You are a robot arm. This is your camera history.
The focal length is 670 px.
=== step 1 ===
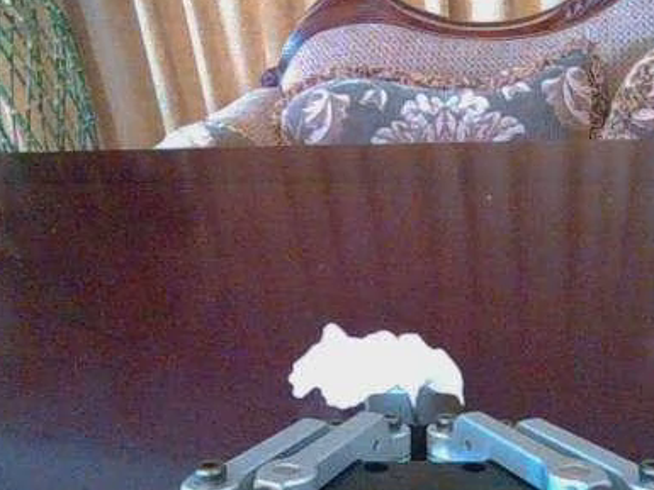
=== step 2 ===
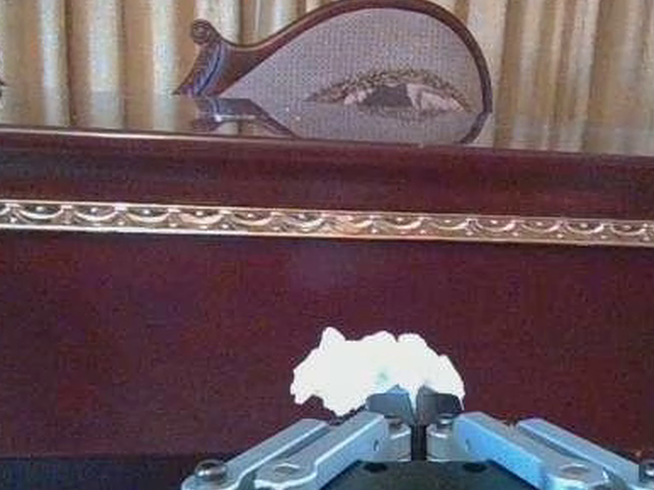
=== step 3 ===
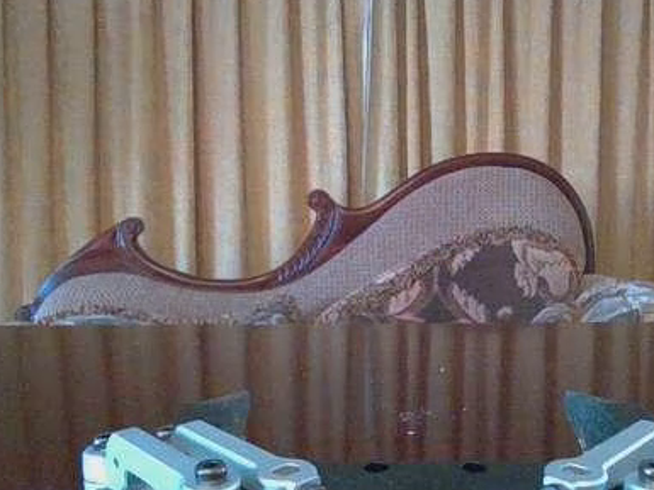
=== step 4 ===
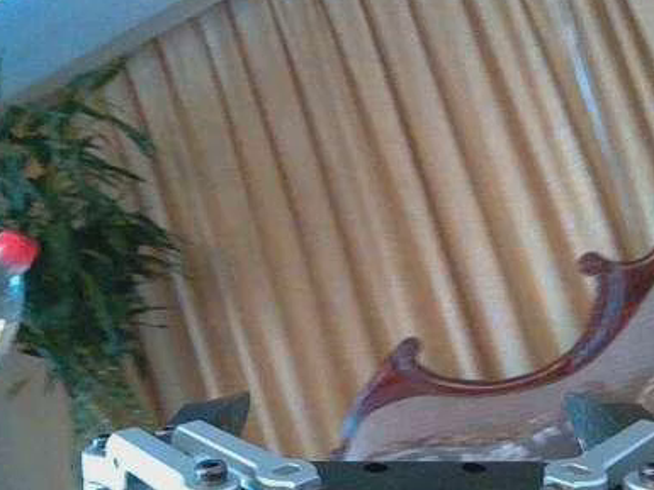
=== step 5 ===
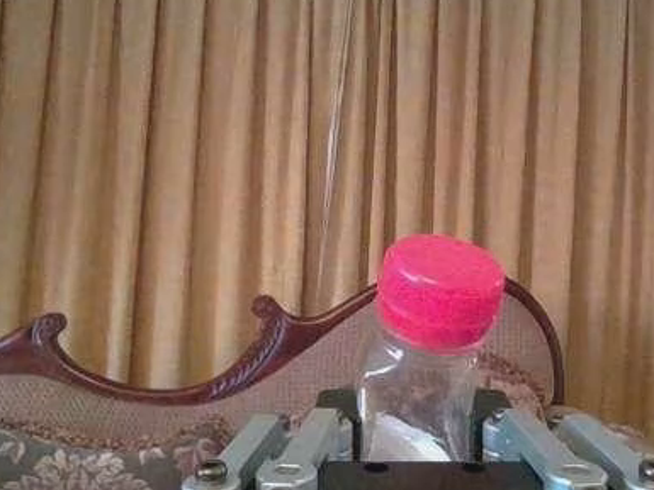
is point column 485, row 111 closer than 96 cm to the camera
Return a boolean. false
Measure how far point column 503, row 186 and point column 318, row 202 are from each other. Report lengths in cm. approximately 66 cm
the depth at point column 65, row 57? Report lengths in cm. approximately 236 cm
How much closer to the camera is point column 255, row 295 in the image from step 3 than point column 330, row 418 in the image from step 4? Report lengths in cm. 62 cm
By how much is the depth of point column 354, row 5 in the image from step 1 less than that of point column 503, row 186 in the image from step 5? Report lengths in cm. 73 cm
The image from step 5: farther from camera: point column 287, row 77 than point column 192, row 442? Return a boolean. true
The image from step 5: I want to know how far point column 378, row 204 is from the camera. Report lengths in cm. approximately 233 cm
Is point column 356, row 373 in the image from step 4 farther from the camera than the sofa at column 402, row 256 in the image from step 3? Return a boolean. true
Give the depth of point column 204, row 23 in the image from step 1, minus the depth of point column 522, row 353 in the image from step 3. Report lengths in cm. 171 cm
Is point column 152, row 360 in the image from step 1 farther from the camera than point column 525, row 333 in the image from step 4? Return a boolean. false
